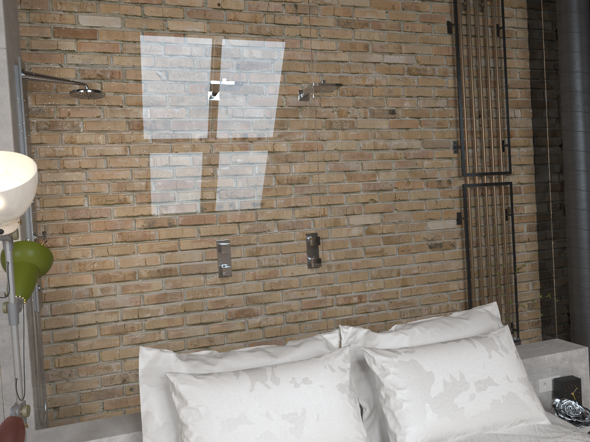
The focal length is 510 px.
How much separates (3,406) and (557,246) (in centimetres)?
382

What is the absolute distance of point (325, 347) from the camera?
2206 mm

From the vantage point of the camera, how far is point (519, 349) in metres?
2.78

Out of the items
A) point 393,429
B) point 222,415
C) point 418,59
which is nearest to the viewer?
point 222,415

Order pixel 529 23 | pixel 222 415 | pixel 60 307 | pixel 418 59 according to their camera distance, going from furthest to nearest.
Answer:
pixel 529 23 > pixel 418 59 > pixel 60 307 > pixel 222 415

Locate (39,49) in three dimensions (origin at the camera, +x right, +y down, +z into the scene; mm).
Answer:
(-1038, -699, 2076)

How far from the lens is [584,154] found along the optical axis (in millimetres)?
3475

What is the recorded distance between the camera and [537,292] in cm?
289

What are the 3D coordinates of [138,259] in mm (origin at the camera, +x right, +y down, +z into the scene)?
(-675, 165, 2205)

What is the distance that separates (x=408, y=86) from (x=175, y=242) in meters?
1.41

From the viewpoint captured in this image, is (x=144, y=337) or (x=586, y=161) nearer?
(x=144, y=337)

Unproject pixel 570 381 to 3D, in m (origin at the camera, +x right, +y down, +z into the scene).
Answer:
(1.40, 0.82, 2.60)

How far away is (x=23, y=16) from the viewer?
206cm

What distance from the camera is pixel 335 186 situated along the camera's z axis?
2.49 meters

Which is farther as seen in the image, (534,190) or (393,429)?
(534,190)

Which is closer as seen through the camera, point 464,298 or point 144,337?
point 144,337

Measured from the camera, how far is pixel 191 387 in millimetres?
1790

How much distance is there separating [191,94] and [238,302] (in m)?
0.96

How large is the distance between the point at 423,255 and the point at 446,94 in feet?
2.81

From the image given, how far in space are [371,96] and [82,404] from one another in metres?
1.93

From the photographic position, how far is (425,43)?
8.68 ft

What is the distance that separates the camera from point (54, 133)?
210cm

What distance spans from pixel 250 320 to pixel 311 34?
4.56 ft
